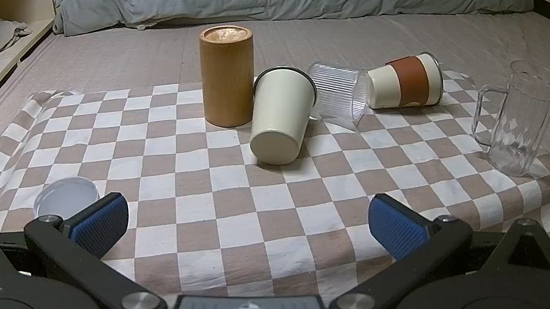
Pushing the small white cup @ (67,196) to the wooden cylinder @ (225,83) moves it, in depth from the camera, farther
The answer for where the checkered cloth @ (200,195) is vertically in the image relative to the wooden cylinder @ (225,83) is down.
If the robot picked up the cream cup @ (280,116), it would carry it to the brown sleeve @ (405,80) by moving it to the right in the frame.
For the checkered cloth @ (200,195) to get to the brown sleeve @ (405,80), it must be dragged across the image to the right.
